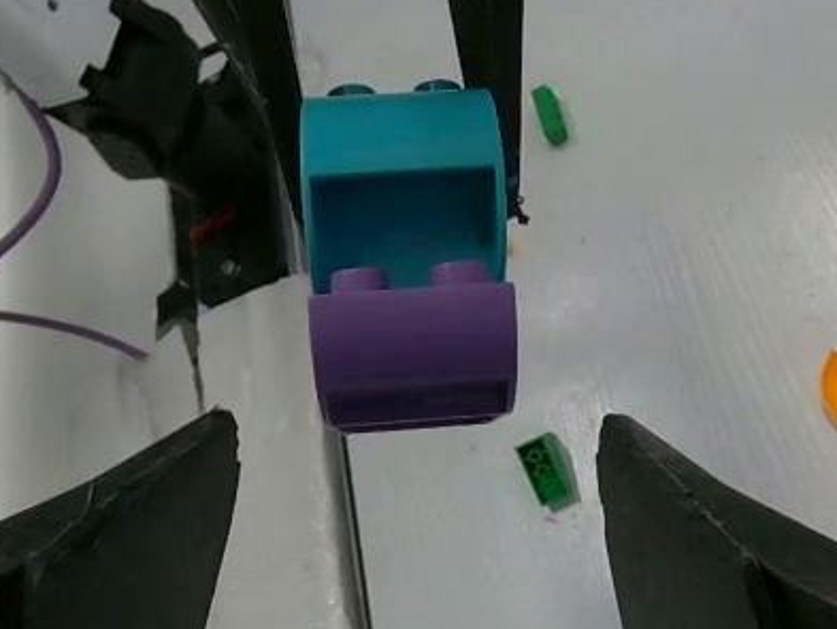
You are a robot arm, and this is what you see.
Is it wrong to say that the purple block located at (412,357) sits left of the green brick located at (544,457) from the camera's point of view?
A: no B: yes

A

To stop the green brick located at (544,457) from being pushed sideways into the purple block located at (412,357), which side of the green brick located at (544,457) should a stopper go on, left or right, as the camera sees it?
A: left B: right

A

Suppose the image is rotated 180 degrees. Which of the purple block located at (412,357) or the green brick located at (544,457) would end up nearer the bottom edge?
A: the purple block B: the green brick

A

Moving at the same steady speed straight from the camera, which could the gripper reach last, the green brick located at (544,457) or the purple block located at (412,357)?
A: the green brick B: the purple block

A

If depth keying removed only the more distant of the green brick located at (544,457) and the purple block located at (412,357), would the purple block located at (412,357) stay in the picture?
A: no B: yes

B

